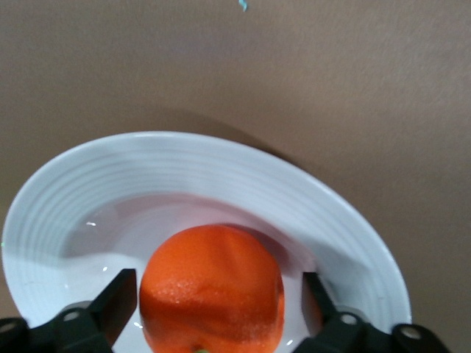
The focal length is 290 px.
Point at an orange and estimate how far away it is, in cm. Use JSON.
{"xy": [212, 287], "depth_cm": 11.7}
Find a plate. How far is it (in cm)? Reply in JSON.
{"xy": [221, 176], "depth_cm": 12.4}
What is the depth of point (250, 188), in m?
0.125
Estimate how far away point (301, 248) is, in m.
0.141
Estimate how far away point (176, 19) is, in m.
0.120
